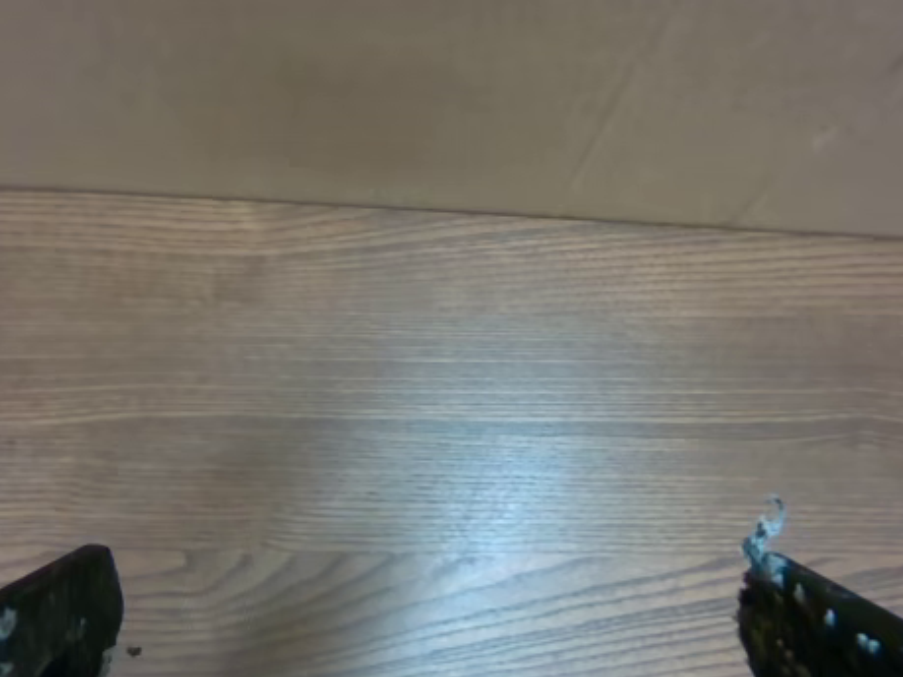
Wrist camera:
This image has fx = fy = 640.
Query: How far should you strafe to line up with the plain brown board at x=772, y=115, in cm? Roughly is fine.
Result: right 21
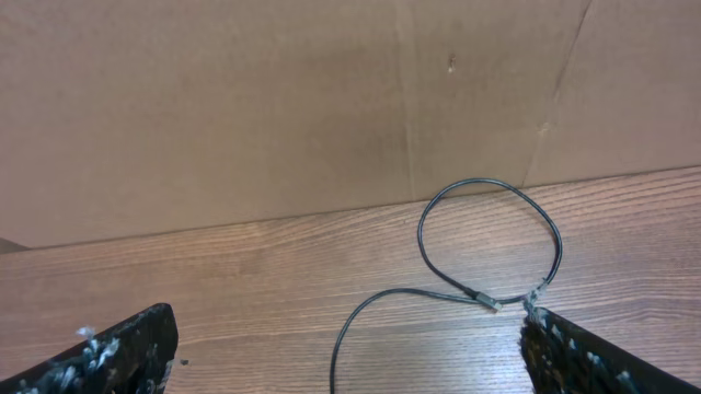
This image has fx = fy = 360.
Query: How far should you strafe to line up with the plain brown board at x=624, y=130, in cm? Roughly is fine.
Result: right 30
